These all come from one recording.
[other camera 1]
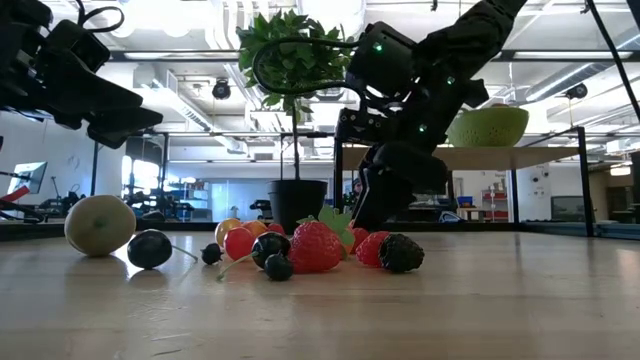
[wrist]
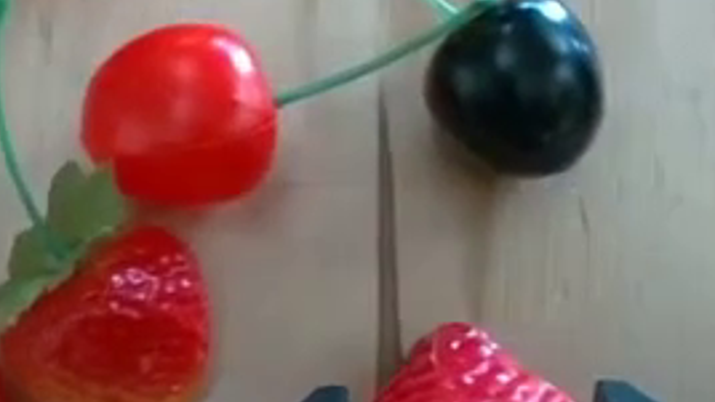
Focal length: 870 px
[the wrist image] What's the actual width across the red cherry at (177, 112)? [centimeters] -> I'd say 2.4 cm.
